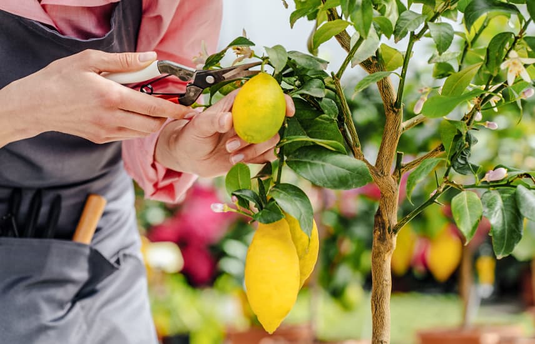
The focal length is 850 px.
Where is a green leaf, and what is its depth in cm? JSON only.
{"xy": [329, 168], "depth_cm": 75.9}
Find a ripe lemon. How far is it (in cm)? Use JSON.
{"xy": [271, 274], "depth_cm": 77.1}
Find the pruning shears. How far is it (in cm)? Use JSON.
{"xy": [183, 75], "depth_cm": 85.5}
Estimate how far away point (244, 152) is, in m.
0.900
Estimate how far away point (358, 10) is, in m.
0.732
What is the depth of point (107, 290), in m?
1.068
